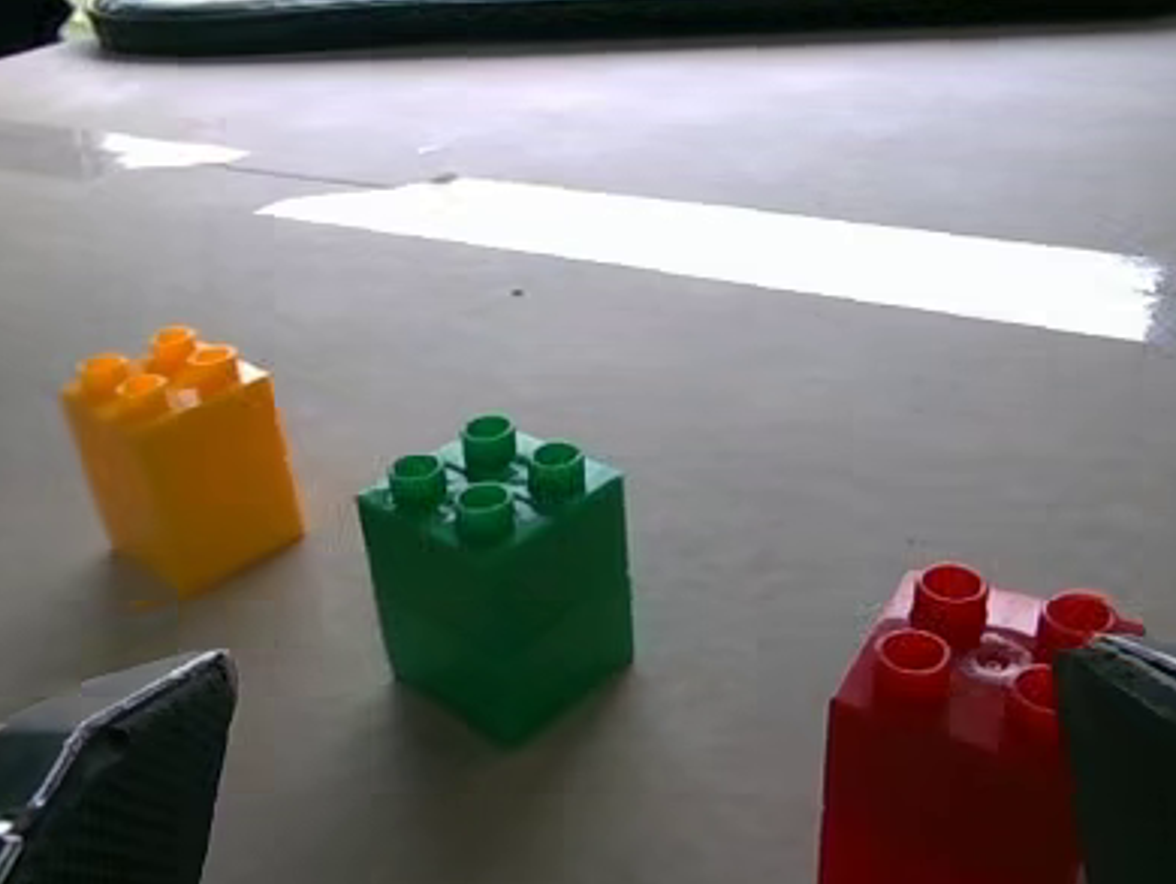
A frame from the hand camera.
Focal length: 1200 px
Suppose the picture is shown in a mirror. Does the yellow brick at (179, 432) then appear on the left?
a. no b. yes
a

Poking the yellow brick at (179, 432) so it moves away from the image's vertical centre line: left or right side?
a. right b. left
a

